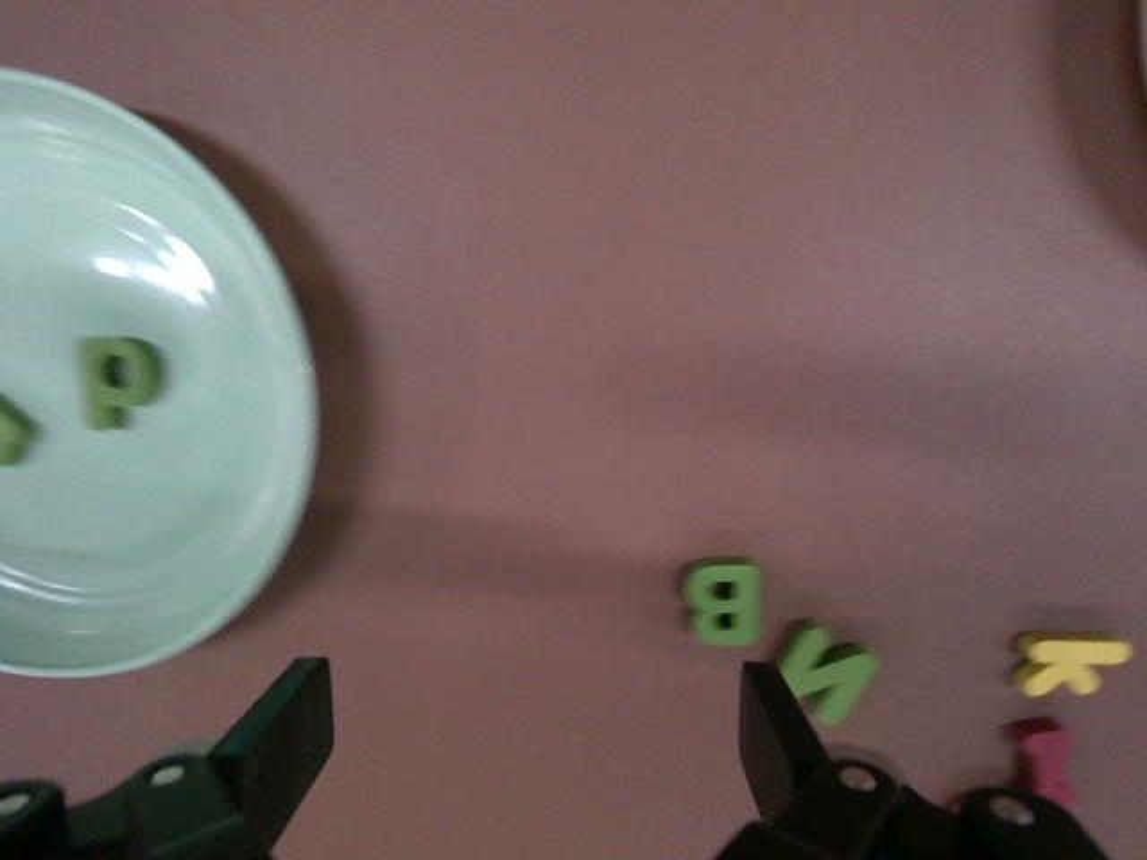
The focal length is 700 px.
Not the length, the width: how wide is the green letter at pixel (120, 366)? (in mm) 25
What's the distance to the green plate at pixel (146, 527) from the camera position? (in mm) 254
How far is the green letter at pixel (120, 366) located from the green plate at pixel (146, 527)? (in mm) 60
